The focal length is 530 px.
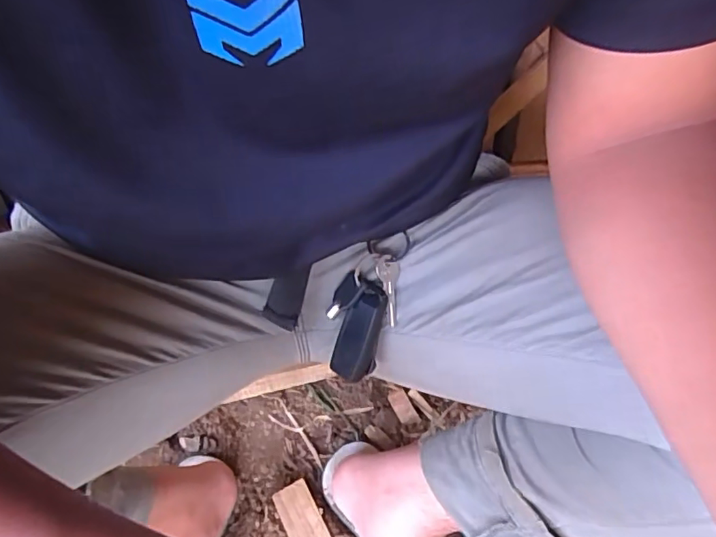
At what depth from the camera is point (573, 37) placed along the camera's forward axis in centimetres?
28.5

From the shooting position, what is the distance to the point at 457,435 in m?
0.459

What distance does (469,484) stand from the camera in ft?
1.411

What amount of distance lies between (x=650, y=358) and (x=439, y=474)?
25.7 centimetres

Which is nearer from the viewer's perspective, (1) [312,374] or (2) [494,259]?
(2) [494,259]

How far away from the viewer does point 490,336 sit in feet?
1.188

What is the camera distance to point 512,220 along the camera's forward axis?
38.3 cm

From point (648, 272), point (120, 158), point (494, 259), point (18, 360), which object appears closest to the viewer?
point (120, 158)

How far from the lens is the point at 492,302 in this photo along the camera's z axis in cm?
36.3

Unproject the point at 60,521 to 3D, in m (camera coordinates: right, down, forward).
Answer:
(-0.105, 0.090, 0.181)

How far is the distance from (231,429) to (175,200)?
1.418ft

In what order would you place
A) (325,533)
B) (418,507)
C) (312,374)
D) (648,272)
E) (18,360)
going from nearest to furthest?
(648,272) → (18,360) → (418,507) → (325,533) → (312,374)

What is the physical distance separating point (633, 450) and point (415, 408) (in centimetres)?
31.0

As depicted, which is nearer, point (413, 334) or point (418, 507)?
point (413, 334)

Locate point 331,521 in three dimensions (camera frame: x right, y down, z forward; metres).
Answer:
(-0.028, 0.262, 0.551)

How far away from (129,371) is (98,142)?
18.0cm

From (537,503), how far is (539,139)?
35.9cm

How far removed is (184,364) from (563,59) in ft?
0.999

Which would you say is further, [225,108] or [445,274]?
[445,274]

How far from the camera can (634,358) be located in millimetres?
255

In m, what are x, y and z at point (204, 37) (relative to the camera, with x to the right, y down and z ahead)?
(-0.058, -0.088, 0.197)

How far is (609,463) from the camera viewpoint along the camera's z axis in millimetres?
352

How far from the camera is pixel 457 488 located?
0.438 m
